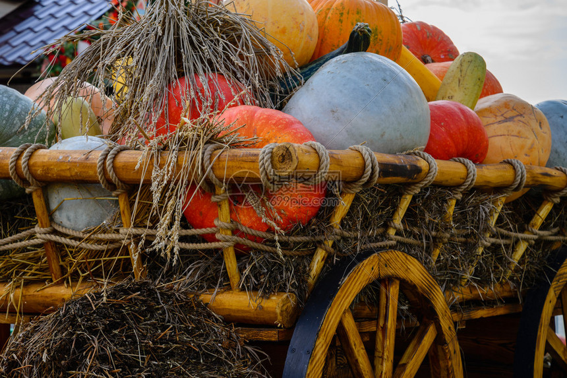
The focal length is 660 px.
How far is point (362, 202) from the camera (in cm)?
132.4
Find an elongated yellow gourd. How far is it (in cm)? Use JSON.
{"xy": [464, 80], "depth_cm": 193.2}
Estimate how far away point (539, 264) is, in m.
1.764
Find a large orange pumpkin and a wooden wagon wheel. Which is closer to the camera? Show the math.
Large orange pumpkin: pixel (514, 131), depth ~ 179.0 cm
Wooden wagon wheel: pixel (345, 326), depth ~ 125.4 cm
Depths: 125.4 < 179.0
Answer: wooden wagon wheel
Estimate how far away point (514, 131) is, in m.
1.790
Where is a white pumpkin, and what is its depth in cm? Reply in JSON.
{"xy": [362, 105], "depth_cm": 144.7}
